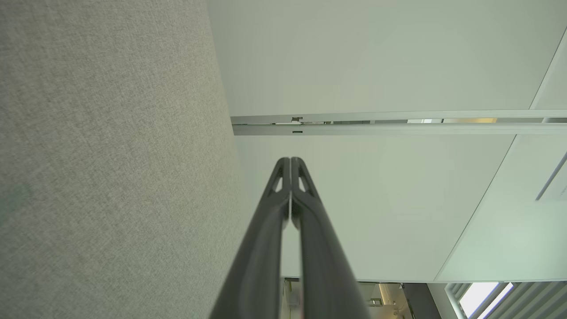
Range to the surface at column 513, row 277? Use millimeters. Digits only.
1091

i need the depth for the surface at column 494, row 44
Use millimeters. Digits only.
613

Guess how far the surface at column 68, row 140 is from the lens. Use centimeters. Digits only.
13.4

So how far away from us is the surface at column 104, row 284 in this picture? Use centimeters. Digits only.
15.6

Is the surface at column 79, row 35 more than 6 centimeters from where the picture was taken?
Yes

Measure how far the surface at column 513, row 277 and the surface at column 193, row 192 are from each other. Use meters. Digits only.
1.726

